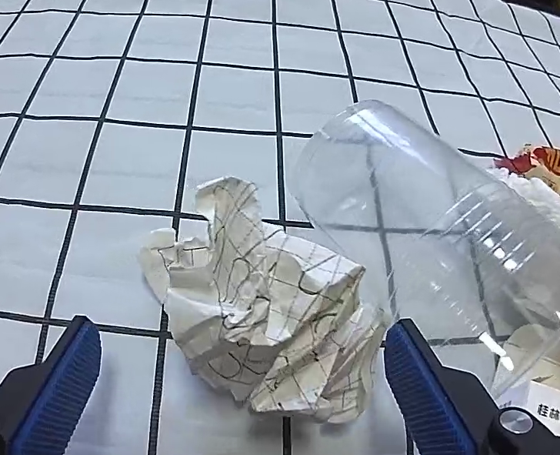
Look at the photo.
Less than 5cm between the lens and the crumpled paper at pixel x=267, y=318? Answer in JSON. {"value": false}
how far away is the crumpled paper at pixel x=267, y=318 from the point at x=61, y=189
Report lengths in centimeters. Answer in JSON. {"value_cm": 10.7}
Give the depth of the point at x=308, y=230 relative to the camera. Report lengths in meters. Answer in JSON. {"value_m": 0.178}
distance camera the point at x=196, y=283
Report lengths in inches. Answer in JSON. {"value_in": 4.7}
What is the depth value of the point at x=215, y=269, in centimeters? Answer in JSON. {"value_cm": 11.9}
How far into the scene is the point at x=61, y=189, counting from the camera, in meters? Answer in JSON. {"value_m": 0.170}
